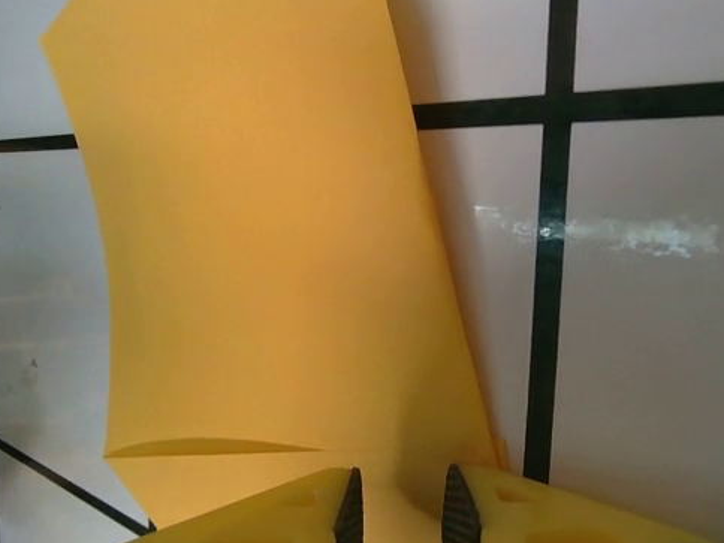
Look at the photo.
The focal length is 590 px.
The spot at pixel (59, 512) appears at a camera distance of 18.6 cm.
The spot at pixel (59, 512) lies at a distance from the spot at pixel (507, 253) of about 17.1 cm.
Looking through the camera, the spot at pixel (507, 253) is about 8.5 cm away.
The camera is separated from the spot at pixel (614, 45) by 7.3 cm.
The distance between the lens and the spot at pixel (343, 516) is 7.8 cm.
